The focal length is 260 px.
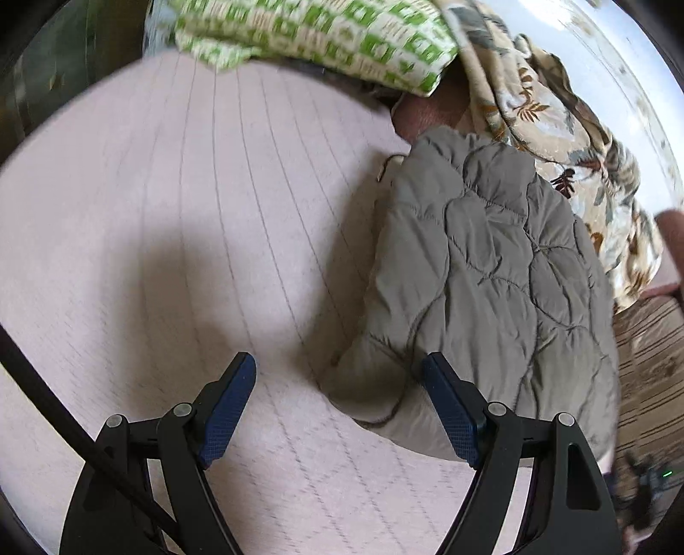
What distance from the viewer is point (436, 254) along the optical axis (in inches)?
6.28

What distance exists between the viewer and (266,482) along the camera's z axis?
5.02 inches

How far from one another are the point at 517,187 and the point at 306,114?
0.277m

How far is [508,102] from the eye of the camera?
10.64 inches

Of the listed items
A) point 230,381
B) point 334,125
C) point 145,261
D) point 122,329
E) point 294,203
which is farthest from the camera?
point 334,125

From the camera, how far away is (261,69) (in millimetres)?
315

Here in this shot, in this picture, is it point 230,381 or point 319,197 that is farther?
point 319,197

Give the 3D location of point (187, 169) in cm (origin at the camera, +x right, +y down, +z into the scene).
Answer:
(-14.5, -11.0, 20.2)

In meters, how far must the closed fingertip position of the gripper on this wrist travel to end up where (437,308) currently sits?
0.060

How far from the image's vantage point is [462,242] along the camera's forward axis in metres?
0.174

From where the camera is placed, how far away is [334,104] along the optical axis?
33.5 cm

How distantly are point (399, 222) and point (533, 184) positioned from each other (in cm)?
18.8

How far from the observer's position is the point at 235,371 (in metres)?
0.094

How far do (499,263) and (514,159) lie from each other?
0.433 ft

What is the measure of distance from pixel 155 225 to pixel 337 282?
15.8 cm

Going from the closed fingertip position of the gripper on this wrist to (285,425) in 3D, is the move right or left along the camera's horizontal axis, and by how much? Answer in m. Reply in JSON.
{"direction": "left", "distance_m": 0.035}

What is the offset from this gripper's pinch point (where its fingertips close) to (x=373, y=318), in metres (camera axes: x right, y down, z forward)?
(0.018, -0.017, 0.008)

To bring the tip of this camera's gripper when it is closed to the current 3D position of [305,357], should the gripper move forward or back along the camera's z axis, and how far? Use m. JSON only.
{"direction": "forward", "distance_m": 0.046}

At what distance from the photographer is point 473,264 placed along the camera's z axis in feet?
0.558

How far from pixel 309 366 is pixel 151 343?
0.110 meters

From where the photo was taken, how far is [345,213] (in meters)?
0.252

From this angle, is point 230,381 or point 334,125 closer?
point 230,381

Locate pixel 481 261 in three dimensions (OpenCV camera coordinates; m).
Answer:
(0.102, -0.017, 0.171)

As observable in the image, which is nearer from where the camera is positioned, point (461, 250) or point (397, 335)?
point (397, 335)

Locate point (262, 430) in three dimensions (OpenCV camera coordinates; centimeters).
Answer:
(-4.9, 9.1, 14.2)

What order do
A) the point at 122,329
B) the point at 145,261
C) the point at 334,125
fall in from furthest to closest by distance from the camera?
the point at 334,125, the point at 145,261, the point at 122,329

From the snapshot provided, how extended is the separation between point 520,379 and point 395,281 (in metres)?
0.121
